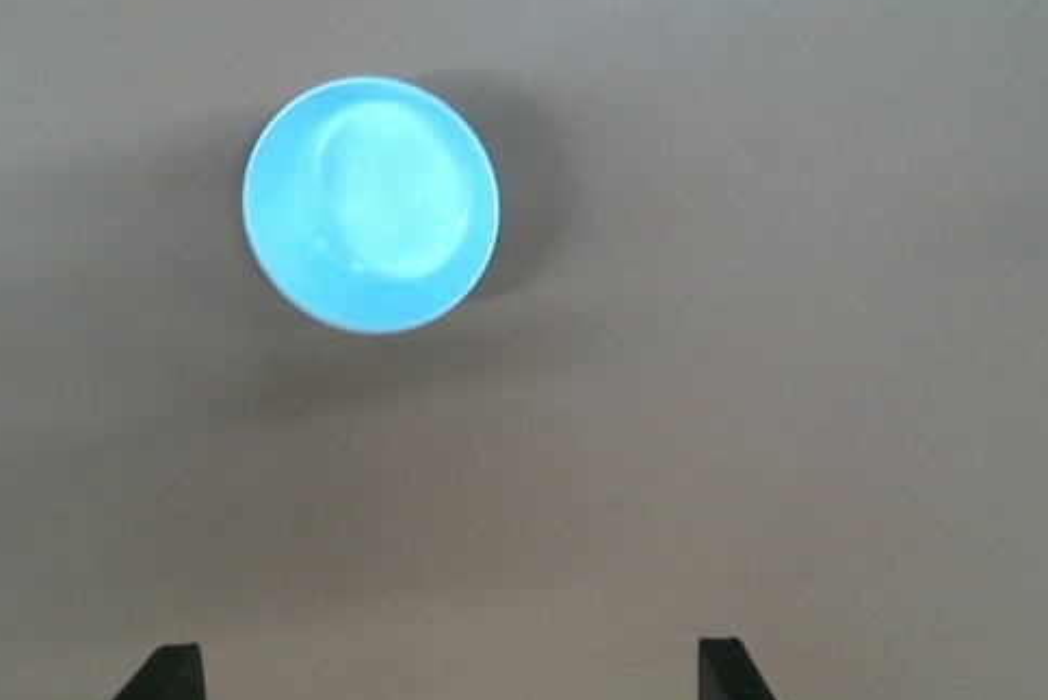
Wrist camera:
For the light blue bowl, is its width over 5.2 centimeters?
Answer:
yes
